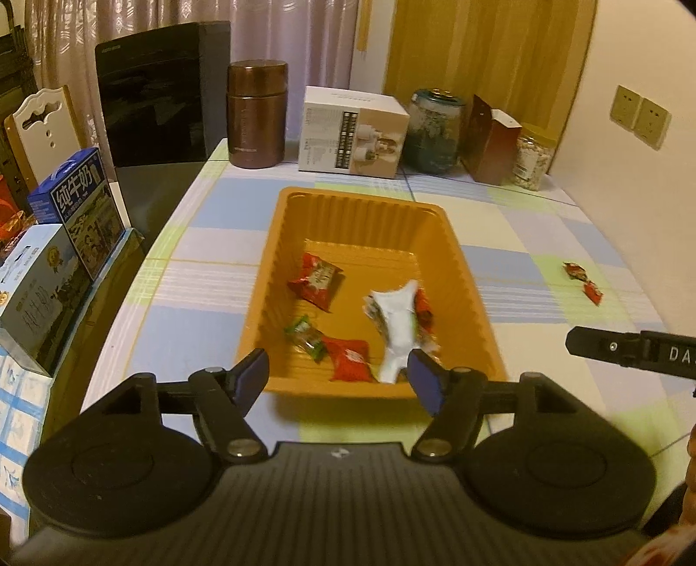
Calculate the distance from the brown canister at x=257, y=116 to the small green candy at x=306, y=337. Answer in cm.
About 40.3 cm
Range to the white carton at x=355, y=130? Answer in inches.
About 20.2 in
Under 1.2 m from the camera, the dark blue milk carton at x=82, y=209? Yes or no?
Yes
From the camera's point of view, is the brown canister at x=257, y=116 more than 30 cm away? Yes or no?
Yes
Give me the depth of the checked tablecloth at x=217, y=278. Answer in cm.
About 35.7 cm
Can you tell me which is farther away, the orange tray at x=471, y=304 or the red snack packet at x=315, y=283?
The red snack packet
